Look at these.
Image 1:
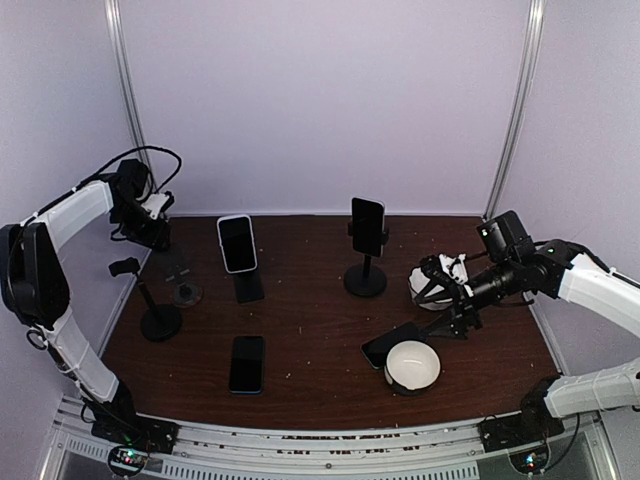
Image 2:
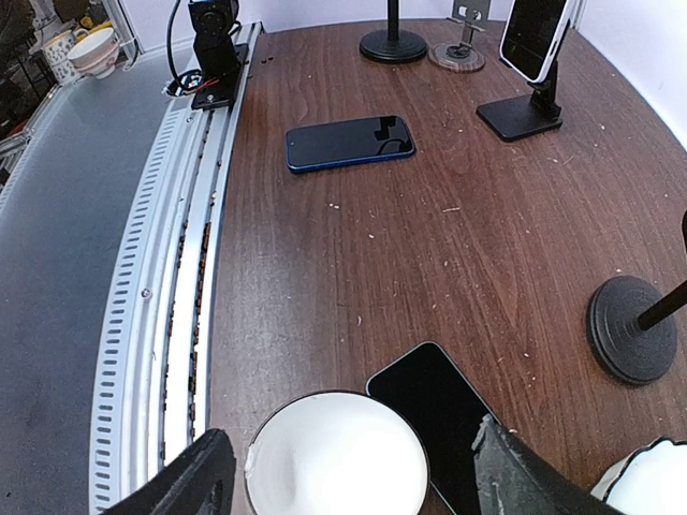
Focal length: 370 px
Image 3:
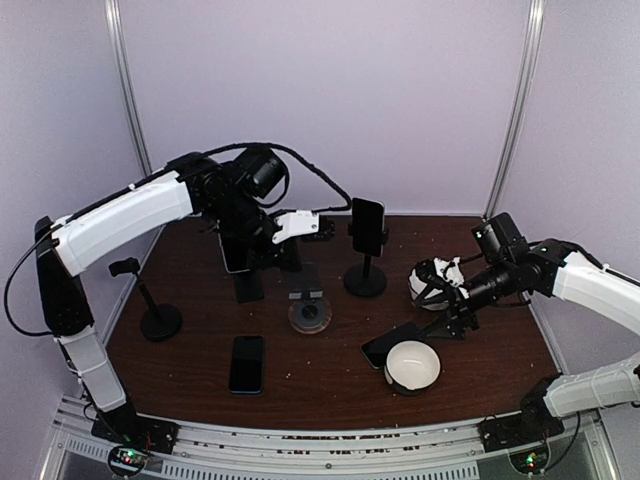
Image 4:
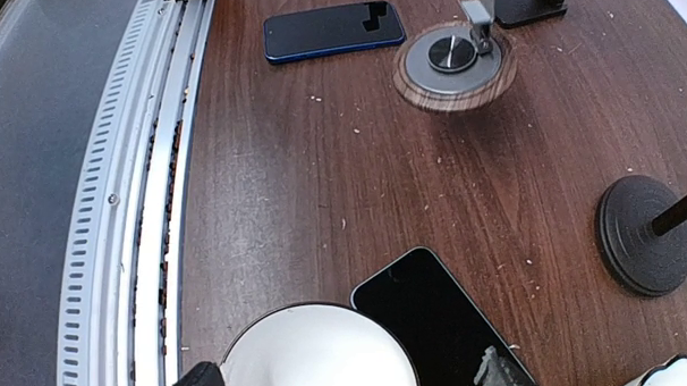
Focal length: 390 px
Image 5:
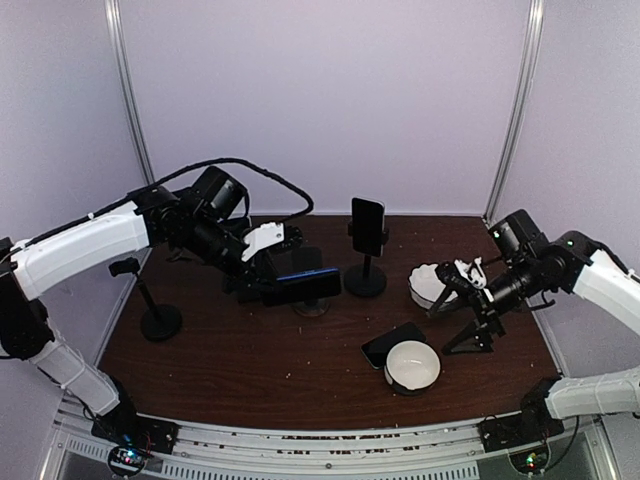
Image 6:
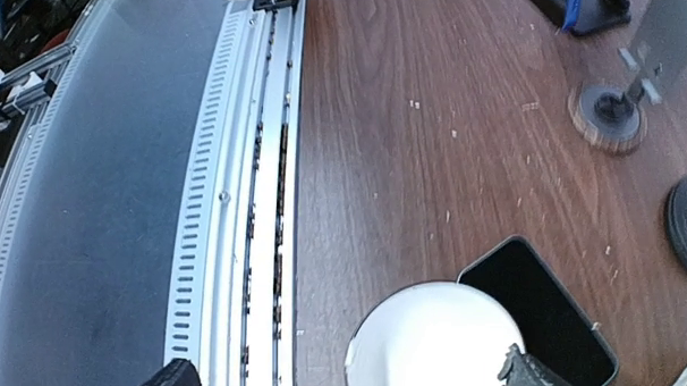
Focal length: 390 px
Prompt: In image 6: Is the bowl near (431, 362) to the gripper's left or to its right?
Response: Right

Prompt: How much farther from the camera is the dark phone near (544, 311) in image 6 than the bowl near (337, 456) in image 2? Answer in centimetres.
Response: 6.3 cm

